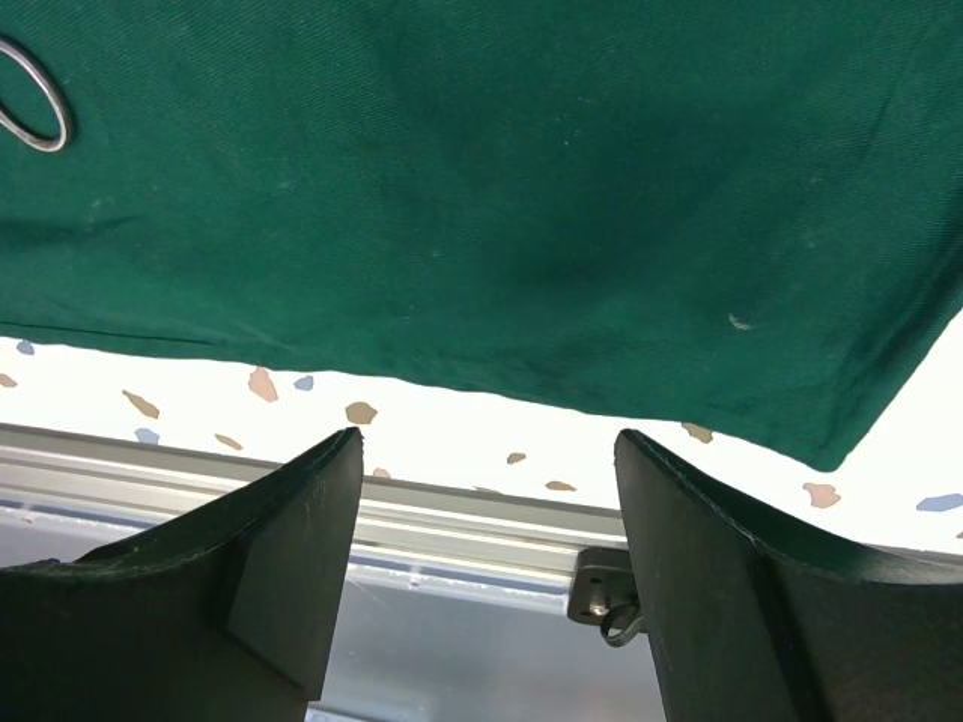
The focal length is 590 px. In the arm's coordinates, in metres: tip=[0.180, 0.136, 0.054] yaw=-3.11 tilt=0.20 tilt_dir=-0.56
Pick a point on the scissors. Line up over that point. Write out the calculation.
Scissors: at (45, 143)
Where the gripper would land: (513, 327)
Error right in the picture ≈ -0.129 m
Error up in the picture ≈ 0.050 m
Picture right, in the arm's axes = (cos(yaw), sin(yaw)) = (cos(-3.11), sin(-3.11)) = (-1.000, -0.032)
Picture up, in the arm's axes = (-sin(yaw), cos(yaw)) = (0.032, -1.000)
Move = error right * picture right + error up * picture up = -0.129 * (-1.000, -0.032) + 0.050 * (0.032, -1.000) = (0.131, -0.046) m
New position = tip + move = (0.180, 0.136) + (0.131, -0.046) = (0.311, 0.090) m
Distance to move = sqrt(0.131^2 + (-0.046)^2) = 0.139 m
Lined up before moving (within 0.02 m)? 0.139 >= 0.02, so no
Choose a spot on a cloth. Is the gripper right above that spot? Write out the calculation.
Cloth: at (656, 209)
Where the gripper would land: (513, 327)
Error right in the picture ≈ 0.035 m
Error up in the picture ≈ 0.044 m
Picture right, in the arm's axes = (cos(yaw), sin(yaw)) = (cos(-3.11), sin(-3.11)) = (-1.000, -0.032)
Picture up, in the arm's axes = (-sin(yaw), cos(yaw)) = (0.032, -1.000)
Move = error right * picture right + error up * picture up = 0.035 * (-1.000, -0.032) + 0.044 * (0.032, -1.000) = (-0.034, -0.045) m
New position = tip + move = (0.180, 0.136) + (-0.034, -0.045) = (0.146, 0.091) m
Distance to move = sqrt((-0.034)^2 + (-0.045)^2) = 0.056 m
Lined up (within 0.02 m)? 0.056 >= 0.02, so no
